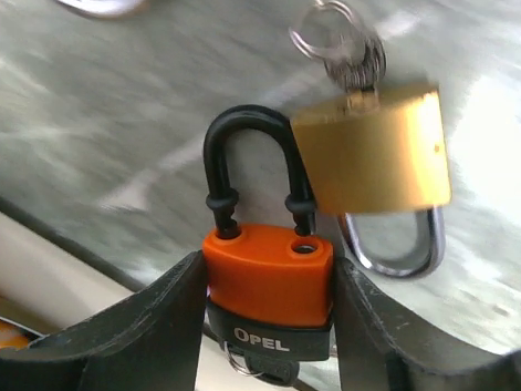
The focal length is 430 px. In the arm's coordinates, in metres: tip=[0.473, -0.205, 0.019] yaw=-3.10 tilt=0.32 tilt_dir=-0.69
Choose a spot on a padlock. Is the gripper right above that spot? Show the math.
Padlock: at (269, 273)
Where the gripper would land: (274, 266)
Offset right in the picture ≈ 0.004 m
Offset up in the picture ≈ 0.014 m
Picture right, in the arm's axes = (cos(yaw), sin(yaw)) = (cos(-3.10), sin(-3.10)) = (-0.999, -0.042)
Picture up, in the arm's axes = (-sin(yaw), cos(yaw)) = (0.042, -0.999)
Move = offset right × picture right + offset up × picture up = 0.004 × (-0.999, -0.042) + 0.014 × (0.042, -0.999) = (-0.003, -0.014) m
New position = tip + move = (0.473, -0.205) + (-0.003, -0.014) = (0.470, -0.219) m
Length of the move = √((-0.003)² + (-0.014)²) = 0.014 m
Lined up (within 0.02 m)? 0.014 < 0.02, so yes
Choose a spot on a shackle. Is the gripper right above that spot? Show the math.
Shackle: at (262, 119)
Where the gripper would land: (274, 266)
Offset right in the picture ≈ -0.003 m
Offset up in the picture ≈ 0.054 m
Picture right, in the arm's axes = (cos(yaw), sin(yaw)) = (cos(-3.10), sin(-3.10)) = (-0.999, -0.042)
Picture up, in the arm's axes = (-sin(yaw), cos(yaw)) = (0.042, -0.999)
Move = offset right × picture right + offset up × picture up = -0.003 × (-0.999, -0.042) + 0.054 × (0.042, -0.999) = (0.005, -0.054) m
New position = tip + move = (0.473, -0.205) + (0.005, -0.054) = (0.478, -0.259) m
Length of the move = √(0.005² + (-0.054)²) = 0.054 m
Lined up (within 0.02 m)? 0.054 ≥ 0.02, so no
